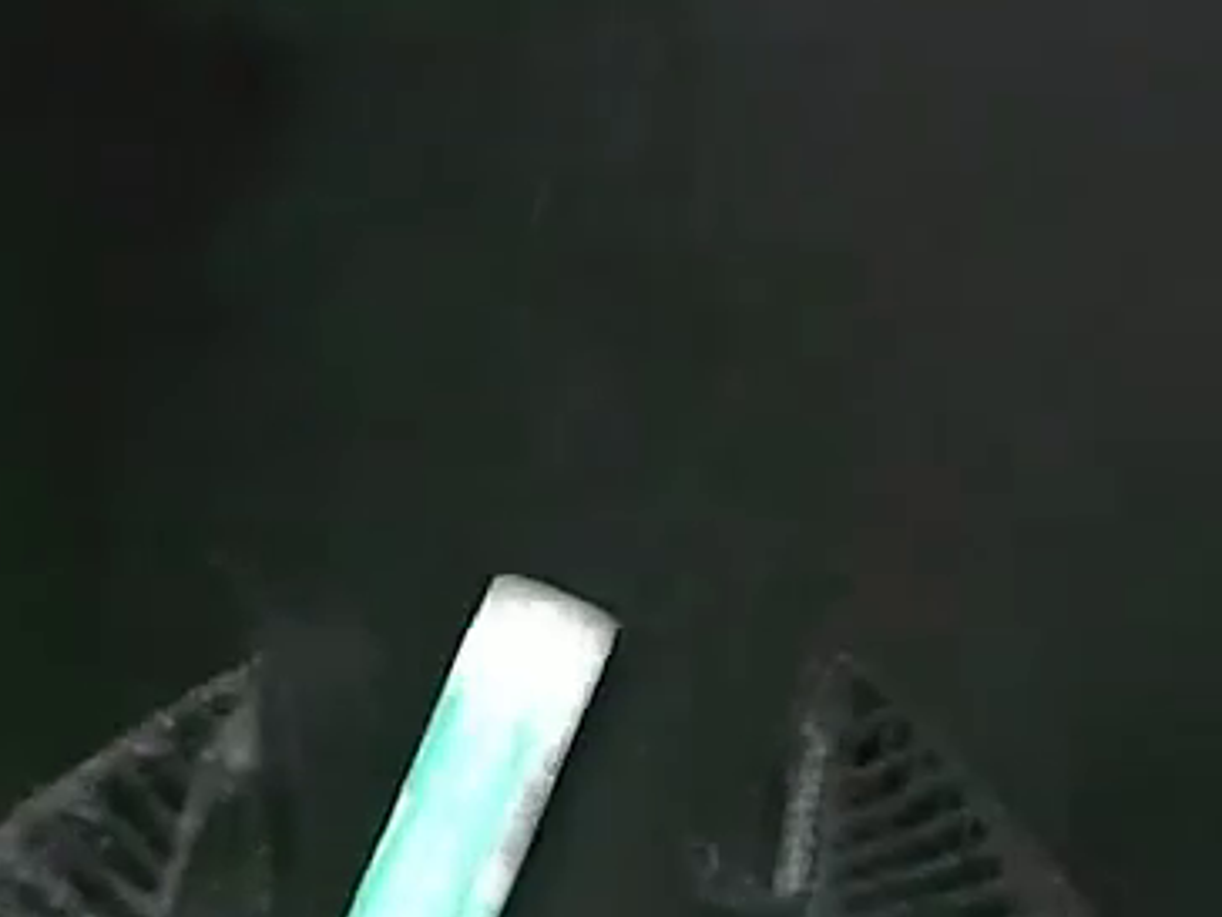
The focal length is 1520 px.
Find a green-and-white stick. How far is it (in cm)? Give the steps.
Location: (438, 871)
Endpoints: (372, 858), (502, 911)
Apparent span = sqrt((502 - 372)^2 + (911 - 858)^2) = 140 px
Real span: about 2.1 cm
Distance = focal length * real span / apparent span = 1520 * 2.1 / 140 = 22.8 cm
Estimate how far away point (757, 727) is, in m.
0.23
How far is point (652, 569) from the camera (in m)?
0.23
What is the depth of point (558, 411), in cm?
23.9
